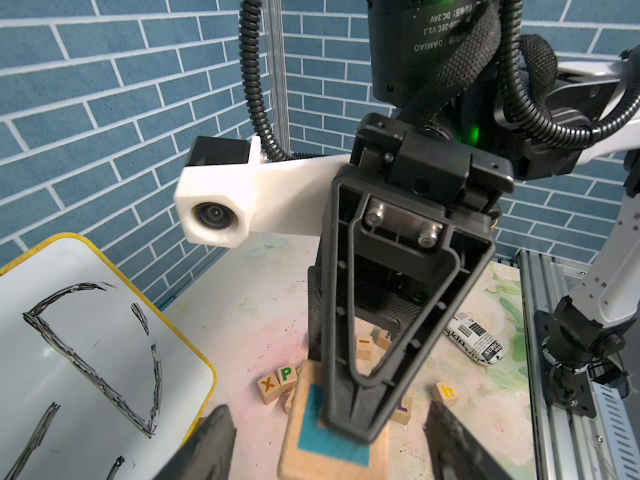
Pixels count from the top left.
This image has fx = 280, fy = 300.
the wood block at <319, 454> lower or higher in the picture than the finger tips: Lower.
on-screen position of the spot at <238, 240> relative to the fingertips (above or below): Above.
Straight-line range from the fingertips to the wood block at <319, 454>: 0.018m.
